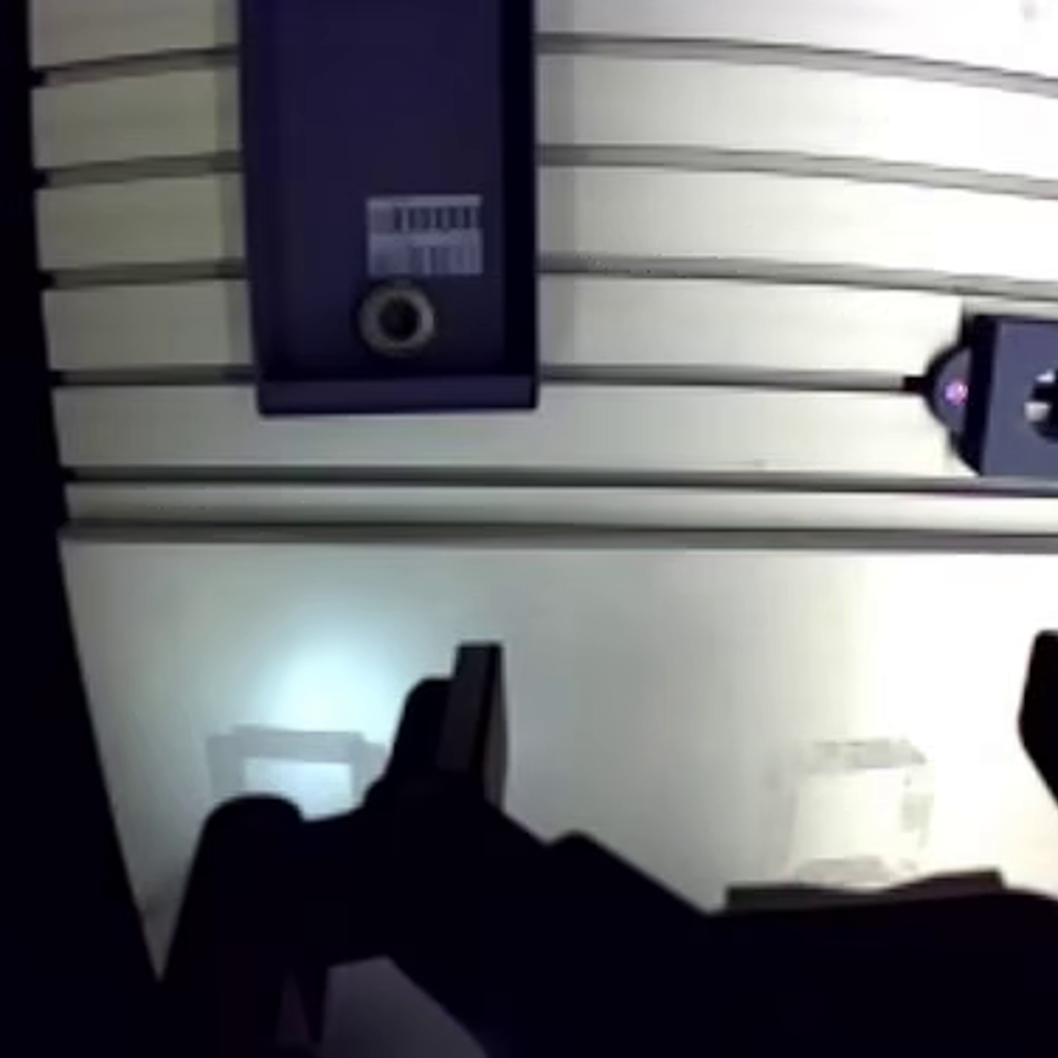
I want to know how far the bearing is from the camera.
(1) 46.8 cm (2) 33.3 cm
1
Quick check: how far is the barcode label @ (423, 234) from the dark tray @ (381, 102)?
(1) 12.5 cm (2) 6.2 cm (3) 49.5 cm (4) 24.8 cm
2
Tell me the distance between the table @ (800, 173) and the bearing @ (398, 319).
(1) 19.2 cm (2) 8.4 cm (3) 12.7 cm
1
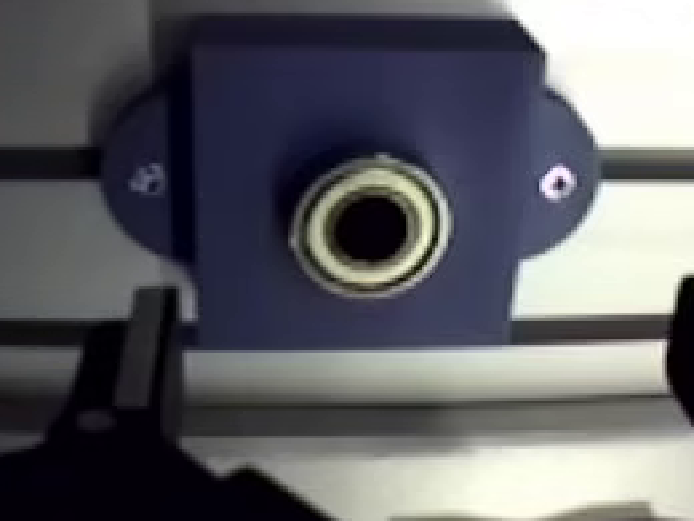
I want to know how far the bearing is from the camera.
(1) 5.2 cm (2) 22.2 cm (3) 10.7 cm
2
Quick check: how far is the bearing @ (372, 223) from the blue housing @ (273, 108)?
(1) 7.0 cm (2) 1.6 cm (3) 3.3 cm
3
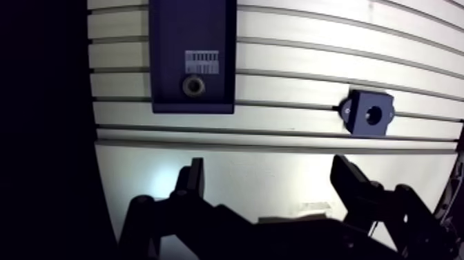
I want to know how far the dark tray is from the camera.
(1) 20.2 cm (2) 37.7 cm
2
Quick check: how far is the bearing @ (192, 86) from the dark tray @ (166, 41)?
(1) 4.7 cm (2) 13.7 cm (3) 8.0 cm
3
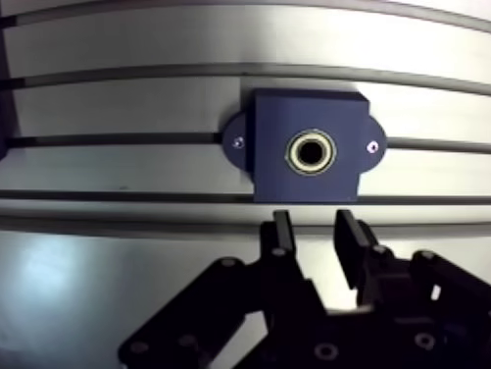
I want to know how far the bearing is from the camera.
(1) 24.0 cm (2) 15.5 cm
1
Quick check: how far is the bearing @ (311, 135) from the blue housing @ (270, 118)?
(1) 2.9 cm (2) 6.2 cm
1
